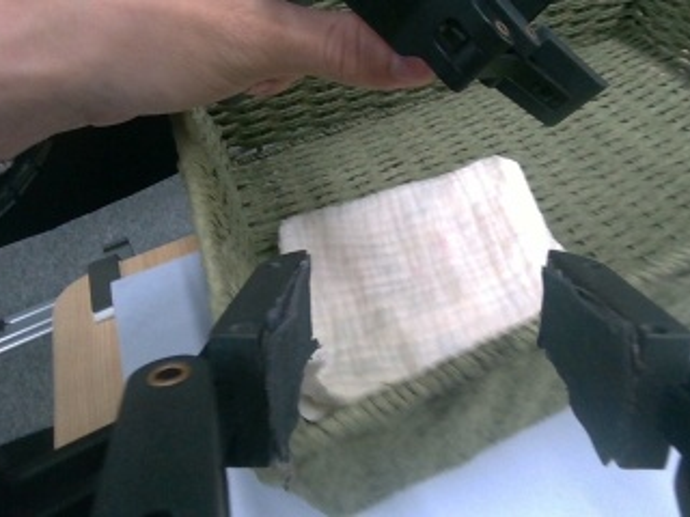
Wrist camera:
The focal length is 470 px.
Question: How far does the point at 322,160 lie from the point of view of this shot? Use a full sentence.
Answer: Looking through the camera, the point at 322,160 is about 13.6 in away.

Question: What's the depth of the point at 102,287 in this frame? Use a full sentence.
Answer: The camera is separated from the point at 102,287 by 13.3 in.

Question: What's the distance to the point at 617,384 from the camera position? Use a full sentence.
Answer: Looking through the camera, the point at 617,384 is about 2.8 in away.

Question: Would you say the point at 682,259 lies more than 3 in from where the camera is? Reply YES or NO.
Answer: YES

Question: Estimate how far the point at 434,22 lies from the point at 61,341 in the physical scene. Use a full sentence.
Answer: The vector from the point at 61,341 to the point at 434,22 has a length of 12.2 in.

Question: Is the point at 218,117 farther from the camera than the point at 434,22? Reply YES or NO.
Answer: YES

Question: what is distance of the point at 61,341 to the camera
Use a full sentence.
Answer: The point at 61,341 appears at a camera distance of 12.7 in.

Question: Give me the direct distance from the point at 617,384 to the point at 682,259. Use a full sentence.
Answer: distance from the point at 617,384 to the point at 682,259 is roughly 3.6 in

